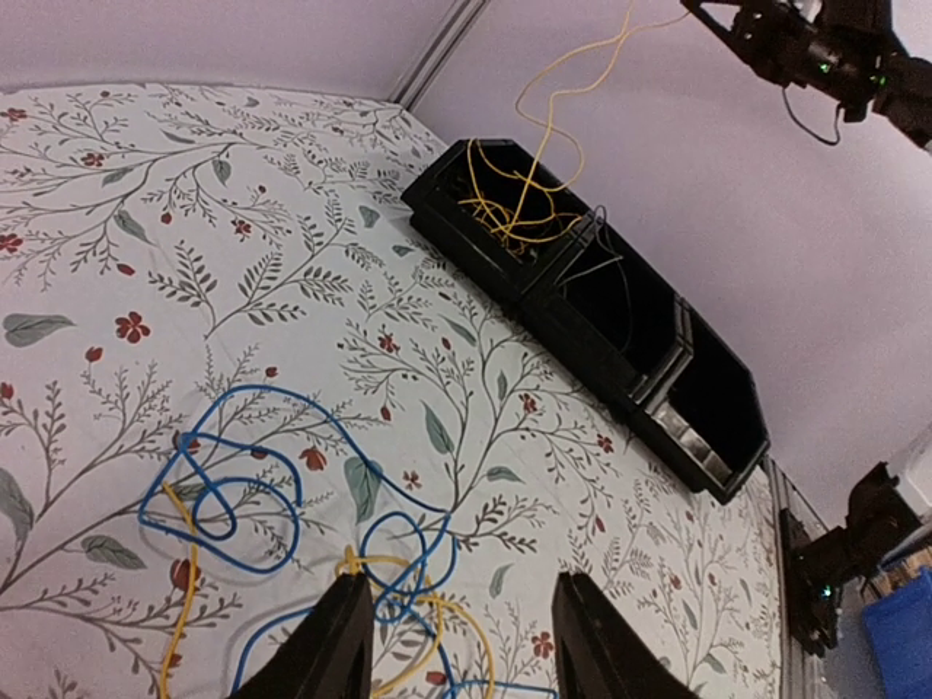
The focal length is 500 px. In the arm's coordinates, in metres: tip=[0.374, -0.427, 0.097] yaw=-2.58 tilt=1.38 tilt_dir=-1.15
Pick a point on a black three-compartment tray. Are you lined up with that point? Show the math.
Black three-compartment tray: at (720, 430)
Going straight down, the gripper lands at: (308, 664)
Gap right in the image ≈ 0.339 m
Gap up in the image ≈ 0.240 m
Image right, in the arm's axes = (cos(yaw), sin(yaw)) = (cos(-2.58), sin(-2.58)) = (-0.846, -0.533)
Image up, in the arm's axes = (-sin(yaw), cos(yaw)) = (0.533, -0.846)
Move = gap right · image right + gap up · image up = 0.339 · (-0.846, -0.533) + 0.240 · (0.533, -0.846) = (-0.159, -0.384) m
New position = tip + move = (0.374, -0.427) + (-0.159, -0.384) = (0.215, -0.811) m
Distance to move = √((-0.159)² + (-0.384)²) = 0.416 m
Lined up (within 0.02 m)? 0.416 ≥ 0.02, so no
